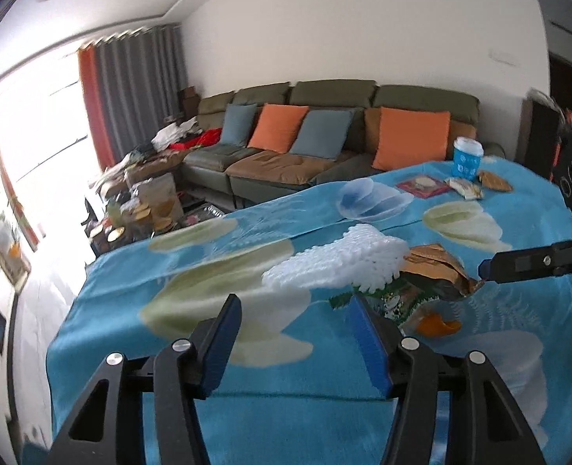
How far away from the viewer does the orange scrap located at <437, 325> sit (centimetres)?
13.3 centimeters.

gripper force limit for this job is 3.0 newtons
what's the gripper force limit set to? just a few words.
3.0 newtons

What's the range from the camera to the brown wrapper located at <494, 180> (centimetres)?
32.2 centimeters.

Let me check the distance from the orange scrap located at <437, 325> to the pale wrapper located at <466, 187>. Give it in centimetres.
27.7 centimeters.

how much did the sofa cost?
can't tell from the photo

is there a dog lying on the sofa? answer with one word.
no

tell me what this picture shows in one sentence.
a living room with a blue-covered table holding a fluffy white item and some crumpled wrappers, black gripper fingers in front, and a sofa with cushions behind.

